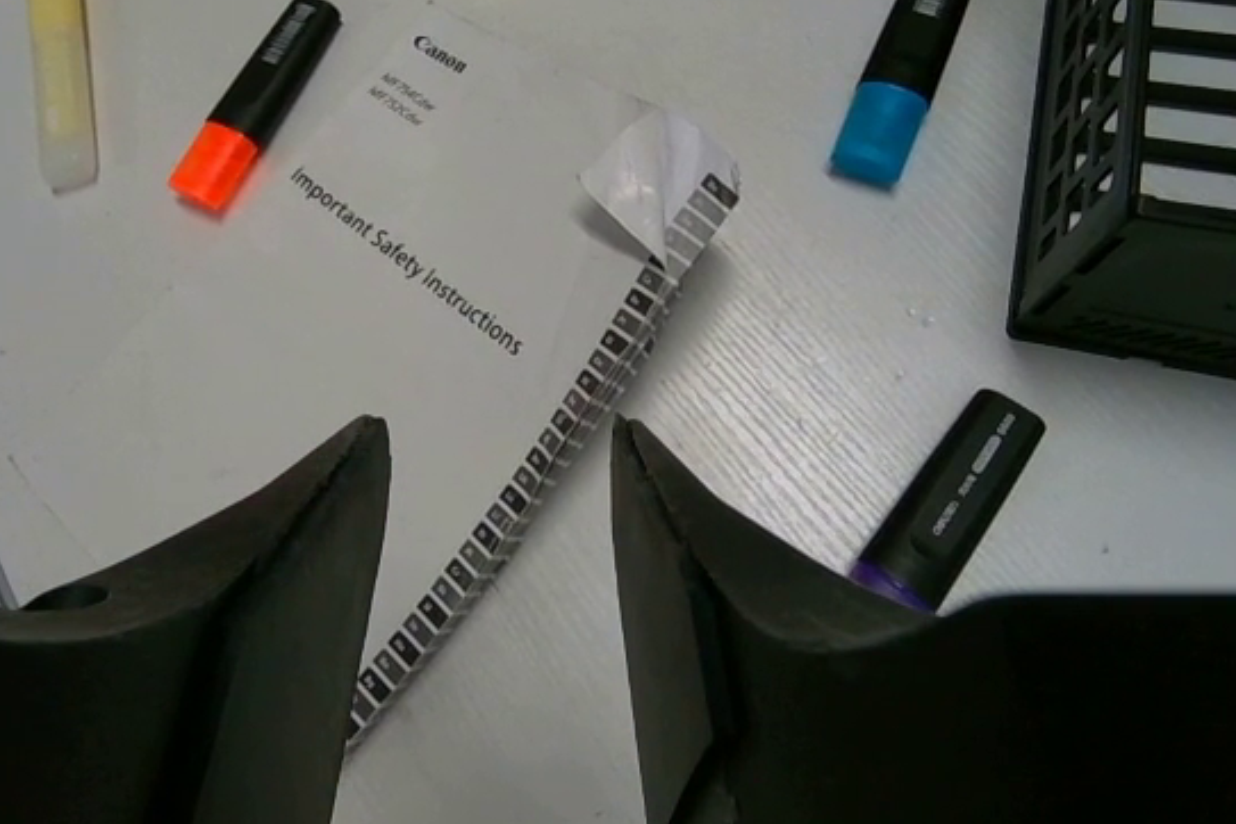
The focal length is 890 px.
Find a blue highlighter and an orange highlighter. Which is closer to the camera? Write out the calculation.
Blue highlighter: pixel (886, 112), depth ≈ 32.5 cm
Orange highlighter: pixel (244, 121), depth ≈ 37.3 cm
Compare the depths: 32.5 < 37.3
Closer: blue highlighter
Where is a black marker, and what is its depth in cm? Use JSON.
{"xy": [927, 538], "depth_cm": 27.9}
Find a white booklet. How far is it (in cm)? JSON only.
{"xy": [467, 260], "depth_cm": 33.5}
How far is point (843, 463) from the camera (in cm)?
30.5
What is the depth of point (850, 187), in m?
0.336
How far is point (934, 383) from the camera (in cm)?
30.8
